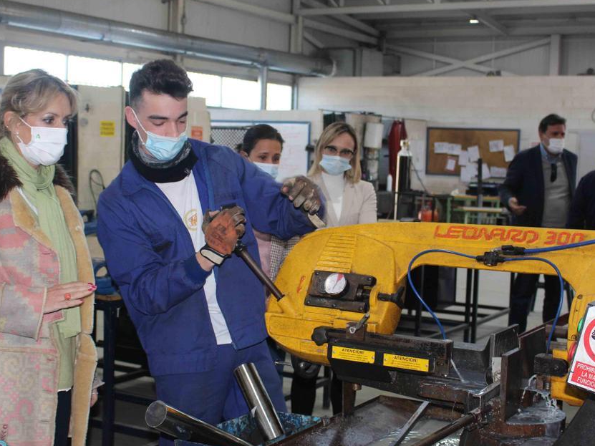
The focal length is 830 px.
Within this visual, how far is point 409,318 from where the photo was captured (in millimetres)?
5259

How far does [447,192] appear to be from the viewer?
1317 cm

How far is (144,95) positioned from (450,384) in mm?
941

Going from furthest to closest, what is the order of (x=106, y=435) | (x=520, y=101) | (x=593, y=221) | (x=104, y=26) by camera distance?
1. (x=520, y=101)
2. (x=104, y=26)
3. (x=593, y=221)
4. (x=106, y=435)

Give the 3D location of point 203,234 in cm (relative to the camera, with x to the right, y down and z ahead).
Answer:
(-22, 3, 192)

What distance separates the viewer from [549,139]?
173 inches

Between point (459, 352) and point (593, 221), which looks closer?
point (459, 352)

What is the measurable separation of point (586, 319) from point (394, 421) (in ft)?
1.76

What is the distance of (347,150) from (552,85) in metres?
9.60

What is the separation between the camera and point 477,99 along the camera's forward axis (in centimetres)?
1289

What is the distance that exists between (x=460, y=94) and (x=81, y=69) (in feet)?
18.9

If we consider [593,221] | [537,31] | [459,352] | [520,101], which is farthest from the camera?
[537,31]

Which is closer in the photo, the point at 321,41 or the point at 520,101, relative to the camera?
the point at 520,101

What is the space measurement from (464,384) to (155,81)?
0.95m

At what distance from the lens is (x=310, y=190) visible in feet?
6.07

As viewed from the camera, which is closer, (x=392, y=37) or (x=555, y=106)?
(x=555, y=106)

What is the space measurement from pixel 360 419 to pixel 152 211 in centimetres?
65

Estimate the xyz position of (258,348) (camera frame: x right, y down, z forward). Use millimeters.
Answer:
(-95, 301, 1992)

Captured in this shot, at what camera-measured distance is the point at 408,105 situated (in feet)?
44.2

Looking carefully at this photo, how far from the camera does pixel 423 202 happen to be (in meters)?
10.1

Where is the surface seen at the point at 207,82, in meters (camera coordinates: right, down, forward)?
(-1.47, -2.30, 13.59)

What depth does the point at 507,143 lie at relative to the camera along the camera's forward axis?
12671 mm

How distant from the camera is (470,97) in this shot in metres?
12.9
